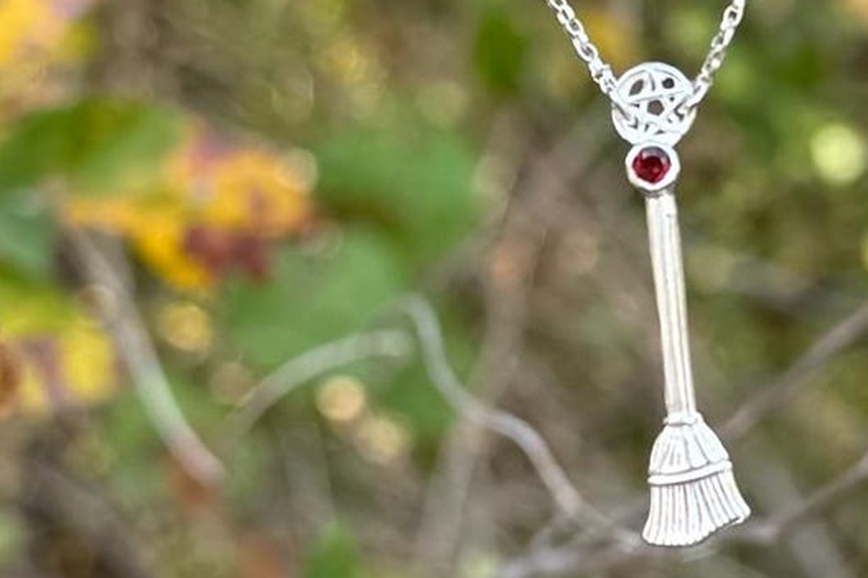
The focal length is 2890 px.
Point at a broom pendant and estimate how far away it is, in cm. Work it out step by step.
Position in the image: (682, 437)
Endpoints: (649, 68), (695, 547)
Apparent span = sqrt((695 - 649)**2 + (547 - 68)**2) = 481 px
Actual span ~ 2.5 cm
Distance from the camera = focal length * actual span / apparent span = 2890 * 2.5 / 481 = 15.0 cm
